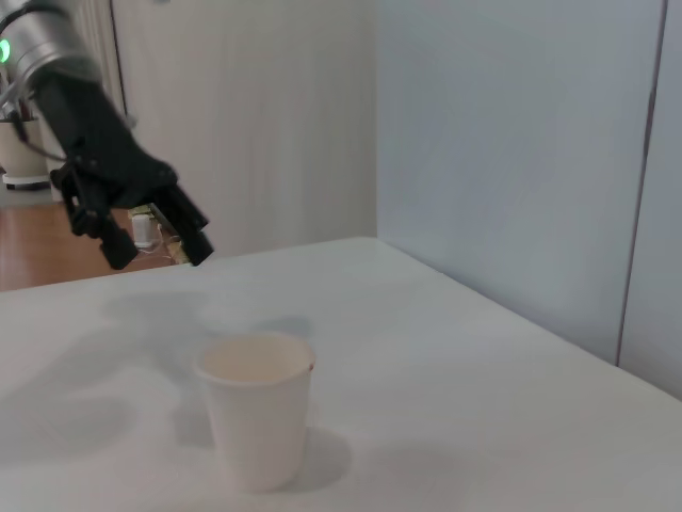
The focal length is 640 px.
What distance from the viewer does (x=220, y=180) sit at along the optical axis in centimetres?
171.2

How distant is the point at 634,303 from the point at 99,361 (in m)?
0.435

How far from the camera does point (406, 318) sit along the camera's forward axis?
2.029 ft

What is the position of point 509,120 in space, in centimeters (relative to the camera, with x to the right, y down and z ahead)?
(14.6, -12.4, 58.4)

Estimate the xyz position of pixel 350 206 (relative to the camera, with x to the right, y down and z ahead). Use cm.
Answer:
(0.3, -8.4, 106.0)

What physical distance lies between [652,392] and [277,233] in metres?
0.997

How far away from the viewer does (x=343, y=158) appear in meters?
1.051

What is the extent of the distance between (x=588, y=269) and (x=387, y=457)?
0.774 ft

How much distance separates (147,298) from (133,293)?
0.81 inches

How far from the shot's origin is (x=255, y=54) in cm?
132.5

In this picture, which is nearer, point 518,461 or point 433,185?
point 518,461

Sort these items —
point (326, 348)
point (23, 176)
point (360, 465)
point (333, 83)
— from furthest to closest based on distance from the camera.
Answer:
point (23, 176), point (333, 83), point (326, 348), point (360, 465)

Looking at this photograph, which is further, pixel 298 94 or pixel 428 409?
pixel 298 94

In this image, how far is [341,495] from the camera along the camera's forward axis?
38.6 cm

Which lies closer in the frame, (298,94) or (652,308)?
(652,308)

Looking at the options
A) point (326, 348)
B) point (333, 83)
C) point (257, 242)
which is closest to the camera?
point (326, 348)

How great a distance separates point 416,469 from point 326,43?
2.622ft

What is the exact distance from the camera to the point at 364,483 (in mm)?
396

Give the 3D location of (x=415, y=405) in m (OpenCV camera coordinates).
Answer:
(0.049, 0.109, 0.475)

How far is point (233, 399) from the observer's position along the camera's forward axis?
359 millimetres

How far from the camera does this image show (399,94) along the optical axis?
2.456 ft

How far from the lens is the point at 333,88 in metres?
1.047

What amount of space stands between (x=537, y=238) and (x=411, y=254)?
23.0cm
